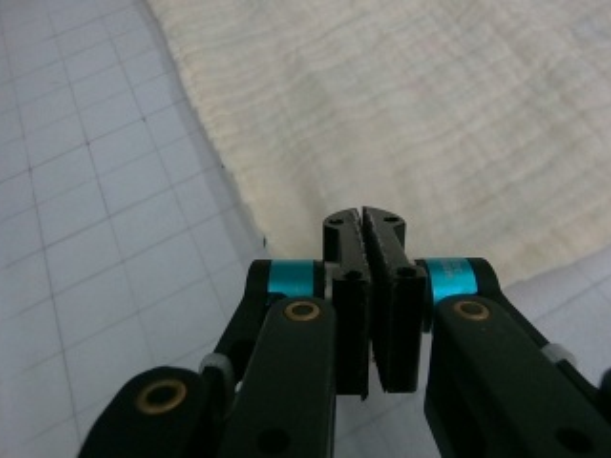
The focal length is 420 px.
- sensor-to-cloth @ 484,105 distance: 145 mm
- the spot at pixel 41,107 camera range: 177 mm
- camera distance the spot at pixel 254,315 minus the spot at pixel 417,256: -43 mm
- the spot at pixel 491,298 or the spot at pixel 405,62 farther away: the spot at pixel 405,62
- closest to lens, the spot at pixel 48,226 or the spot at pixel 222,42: the spot at pixel 48,226
